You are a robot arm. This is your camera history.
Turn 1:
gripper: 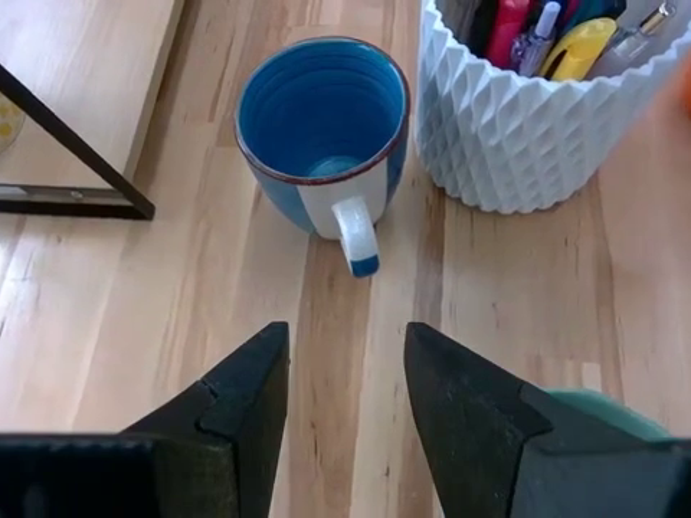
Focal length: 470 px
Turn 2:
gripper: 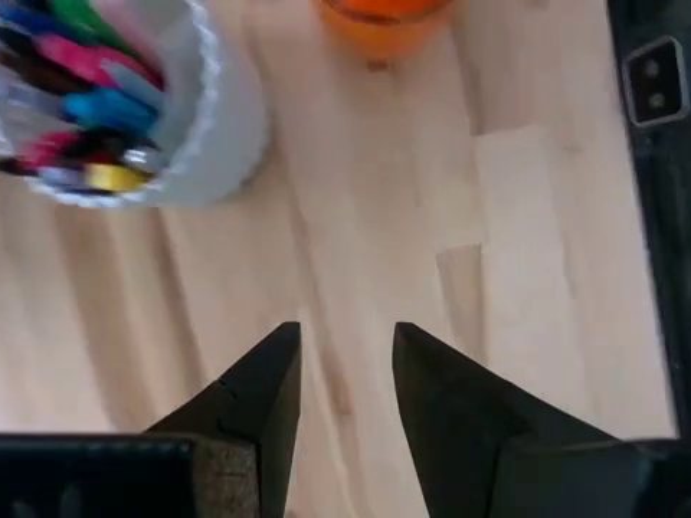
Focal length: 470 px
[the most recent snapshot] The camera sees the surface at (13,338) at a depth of 33.8cm.
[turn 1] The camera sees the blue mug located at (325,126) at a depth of 28.5cm.
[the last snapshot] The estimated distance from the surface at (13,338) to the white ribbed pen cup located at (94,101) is 26.4cm.
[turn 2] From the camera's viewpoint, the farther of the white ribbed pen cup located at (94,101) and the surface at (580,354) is the surface at (580,354).
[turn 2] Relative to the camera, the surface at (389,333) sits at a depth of 32.9cm.
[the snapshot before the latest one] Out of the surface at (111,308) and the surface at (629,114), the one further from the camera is the surface at (111,308).
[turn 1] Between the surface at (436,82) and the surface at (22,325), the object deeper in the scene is the surface at (22,325).
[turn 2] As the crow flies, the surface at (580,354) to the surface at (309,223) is 20.5cm.
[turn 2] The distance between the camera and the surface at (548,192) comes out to 31.5cm.
